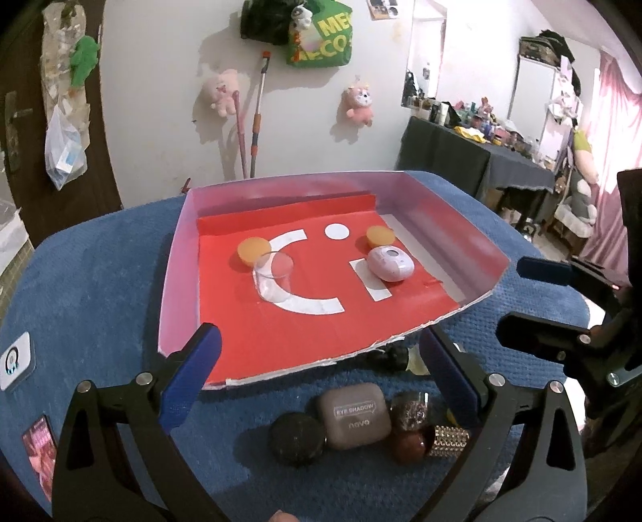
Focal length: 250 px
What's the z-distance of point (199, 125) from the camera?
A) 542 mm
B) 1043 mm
B

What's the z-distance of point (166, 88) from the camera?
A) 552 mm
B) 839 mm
B

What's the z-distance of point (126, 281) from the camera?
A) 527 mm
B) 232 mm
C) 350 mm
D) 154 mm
B

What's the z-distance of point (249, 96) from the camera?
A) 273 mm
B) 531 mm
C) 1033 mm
C

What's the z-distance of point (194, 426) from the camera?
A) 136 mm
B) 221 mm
A

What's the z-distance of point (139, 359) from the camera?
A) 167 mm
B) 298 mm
A

